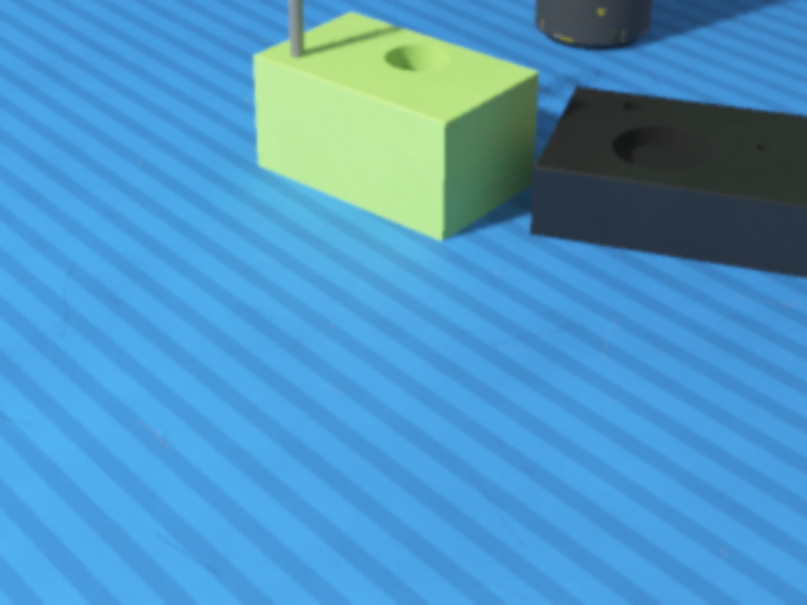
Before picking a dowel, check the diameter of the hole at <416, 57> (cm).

2.5

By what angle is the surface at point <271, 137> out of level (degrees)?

90

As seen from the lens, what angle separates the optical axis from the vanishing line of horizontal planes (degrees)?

33

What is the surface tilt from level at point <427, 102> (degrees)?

1

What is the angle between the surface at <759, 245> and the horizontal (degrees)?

90

